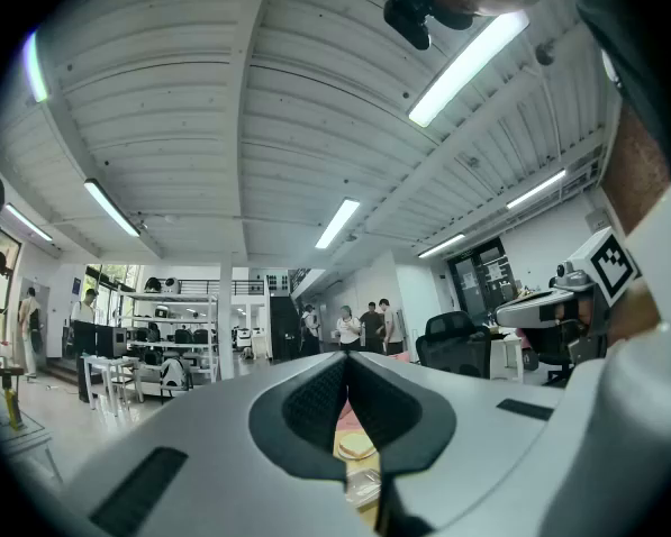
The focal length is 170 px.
Which is farther out, the spot at 489,247 or the spot at 444,173?
Answer:
the spot at 489,247
Is the spot at 365,300 in excess of 10 metres from the lens? Return a boolean.
Answer:
false
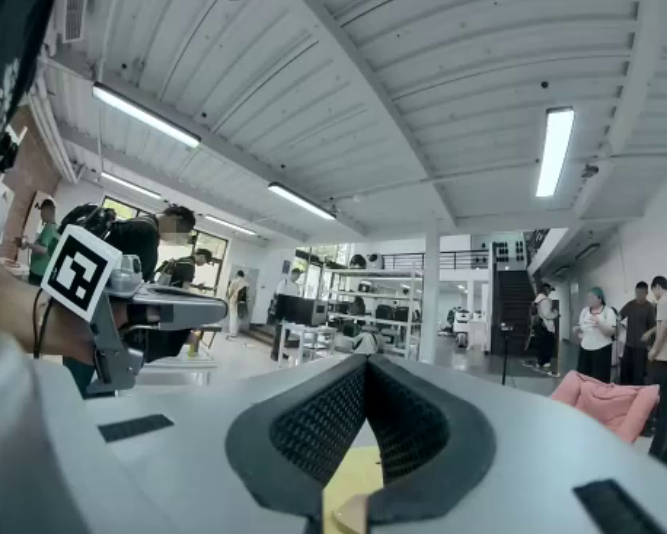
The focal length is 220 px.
Which is farther out, the spot at 498,181 or the spot at 513,227?
Answer:
the spot at 513,227
Is the spot at 492,207 in excess of 2 metres from the lens? Return a boolean.
Answer:
true
